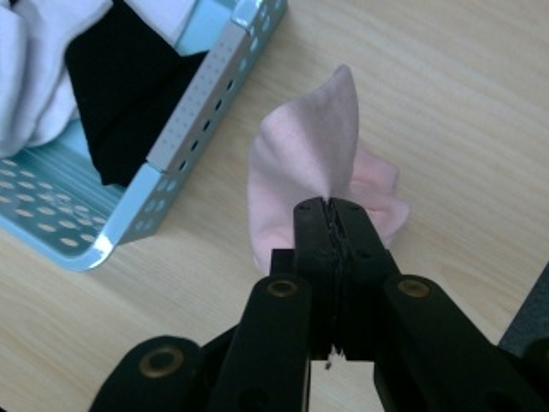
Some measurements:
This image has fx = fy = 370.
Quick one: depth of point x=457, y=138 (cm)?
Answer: 24.4 centimetres
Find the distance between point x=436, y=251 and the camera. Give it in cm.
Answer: 24.5 centimetres
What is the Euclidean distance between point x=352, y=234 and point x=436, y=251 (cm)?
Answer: 18.1 centimetres
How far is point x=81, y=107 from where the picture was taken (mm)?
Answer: 247 millimetres
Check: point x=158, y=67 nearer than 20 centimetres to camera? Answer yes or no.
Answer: No
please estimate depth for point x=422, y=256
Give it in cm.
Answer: 24.6 centimetres
